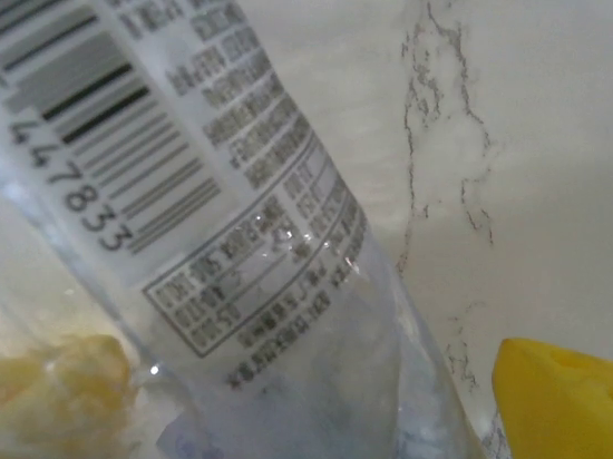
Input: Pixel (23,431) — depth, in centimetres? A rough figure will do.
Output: Roughly 6 cm from the viewpoint.
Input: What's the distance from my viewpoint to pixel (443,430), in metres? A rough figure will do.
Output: 0.12 m.
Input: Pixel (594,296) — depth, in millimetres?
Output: Depth: 124 mm.
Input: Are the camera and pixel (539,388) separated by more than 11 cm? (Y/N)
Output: N
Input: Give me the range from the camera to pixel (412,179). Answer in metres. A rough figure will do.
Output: 0.10 m, roughly.
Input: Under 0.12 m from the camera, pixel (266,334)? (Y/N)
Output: Y
